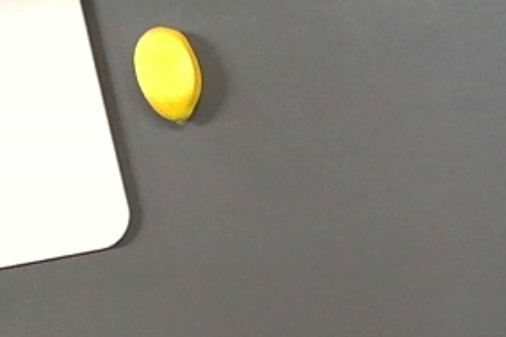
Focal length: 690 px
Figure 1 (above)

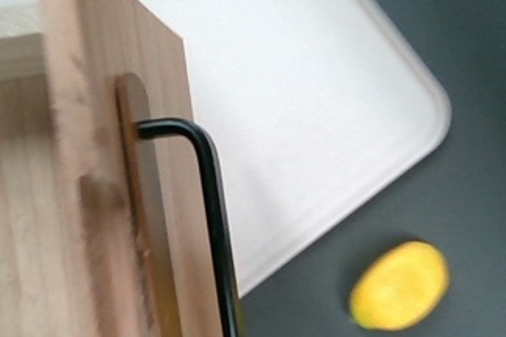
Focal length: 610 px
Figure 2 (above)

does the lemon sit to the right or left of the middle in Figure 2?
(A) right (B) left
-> (A)
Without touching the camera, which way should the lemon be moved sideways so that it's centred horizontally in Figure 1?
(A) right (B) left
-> (A)
